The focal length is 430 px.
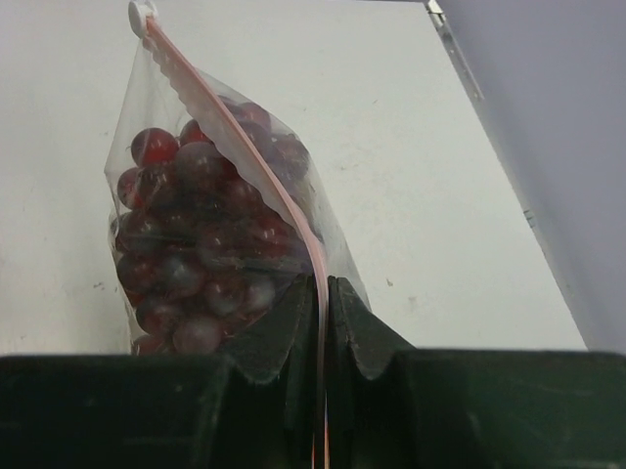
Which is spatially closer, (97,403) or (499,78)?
(97,403)

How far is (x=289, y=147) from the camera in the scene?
0.19 metres

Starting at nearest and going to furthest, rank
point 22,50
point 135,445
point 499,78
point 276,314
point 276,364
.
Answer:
point 135,445
point 276,364
point 276,314
point 22,50
point 499,78

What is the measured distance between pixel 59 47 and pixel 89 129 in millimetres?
109

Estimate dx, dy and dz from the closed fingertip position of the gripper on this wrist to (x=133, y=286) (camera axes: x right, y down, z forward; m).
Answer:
(-0.079, 0.004, 0.034)

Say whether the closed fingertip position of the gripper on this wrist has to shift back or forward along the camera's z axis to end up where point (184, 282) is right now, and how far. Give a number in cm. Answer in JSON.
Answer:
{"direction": "forward", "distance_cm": 2.8}

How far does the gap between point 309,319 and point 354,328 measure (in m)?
0.01

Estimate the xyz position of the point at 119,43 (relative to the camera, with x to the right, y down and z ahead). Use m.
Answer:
(-0.230, -0.228, 0.511)

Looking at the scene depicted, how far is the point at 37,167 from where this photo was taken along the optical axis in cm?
43.1

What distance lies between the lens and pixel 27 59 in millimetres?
466

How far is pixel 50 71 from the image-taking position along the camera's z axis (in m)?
0.47

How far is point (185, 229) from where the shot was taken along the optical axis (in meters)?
0.18

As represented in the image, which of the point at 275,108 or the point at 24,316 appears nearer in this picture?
the point at 24,316

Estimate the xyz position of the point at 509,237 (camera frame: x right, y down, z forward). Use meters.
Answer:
(0.296, 0.005, 0.627)

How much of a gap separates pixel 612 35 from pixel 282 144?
563 millimetres

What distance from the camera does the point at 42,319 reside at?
0.39m

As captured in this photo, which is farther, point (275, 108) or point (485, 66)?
point (485, 66)

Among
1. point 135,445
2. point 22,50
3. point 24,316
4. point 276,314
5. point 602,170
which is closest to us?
point 135,445

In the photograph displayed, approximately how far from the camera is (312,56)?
610 millimetres

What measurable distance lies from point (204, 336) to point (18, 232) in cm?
33.1

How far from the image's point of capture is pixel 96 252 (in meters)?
0.42

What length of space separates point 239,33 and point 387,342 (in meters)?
0.58

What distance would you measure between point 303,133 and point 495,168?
1.069 ft

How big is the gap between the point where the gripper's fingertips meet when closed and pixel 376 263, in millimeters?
388

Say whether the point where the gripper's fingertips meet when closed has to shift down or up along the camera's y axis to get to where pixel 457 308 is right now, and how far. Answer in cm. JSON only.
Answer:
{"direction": "down", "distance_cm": 7.9}

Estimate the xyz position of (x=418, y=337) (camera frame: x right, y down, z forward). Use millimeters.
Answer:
(129, 126, 514)

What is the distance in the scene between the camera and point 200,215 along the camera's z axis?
17.6cm
